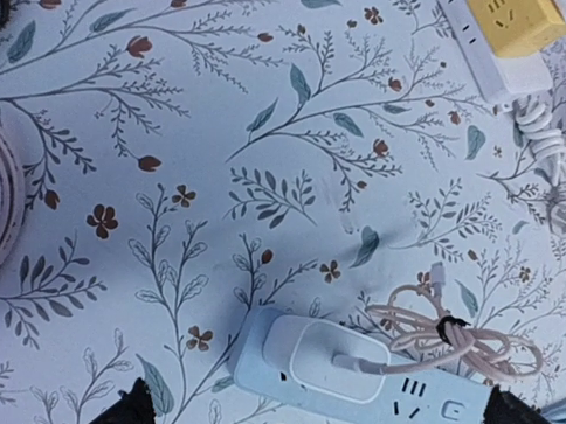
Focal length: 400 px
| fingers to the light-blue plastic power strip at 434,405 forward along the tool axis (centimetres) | 8.0 |
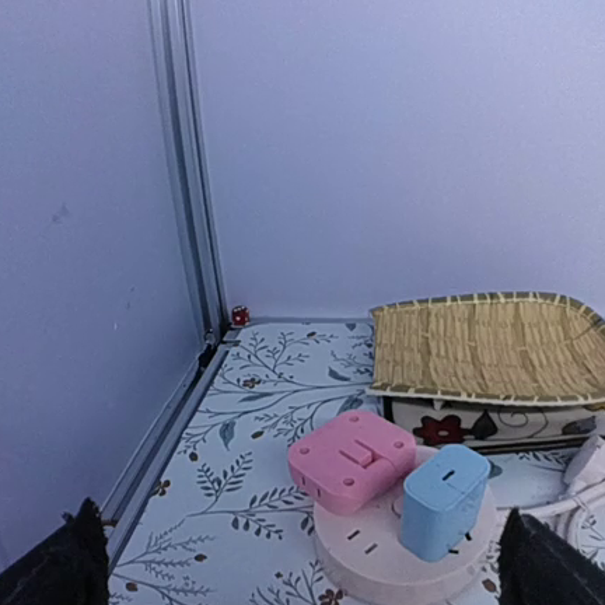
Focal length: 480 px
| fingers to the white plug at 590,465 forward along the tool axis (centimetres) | 11.2 |
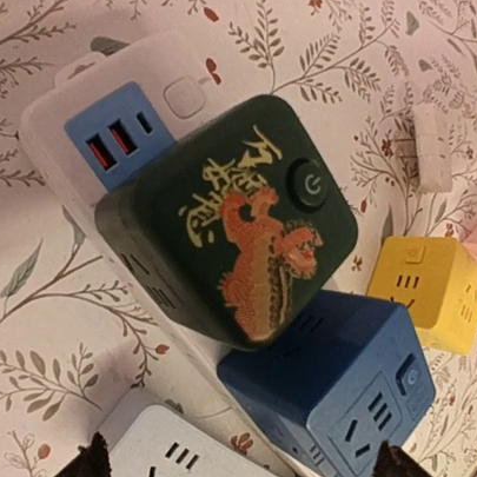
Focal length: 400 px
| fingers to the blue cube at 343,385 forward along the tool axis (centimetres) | 3.2 |
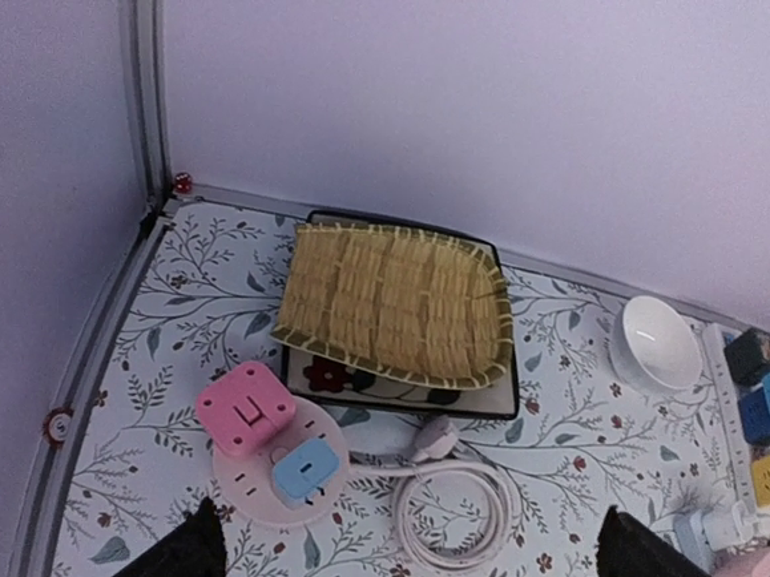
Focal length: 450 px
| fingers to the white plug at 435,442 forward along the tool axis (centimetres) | 20.2 |
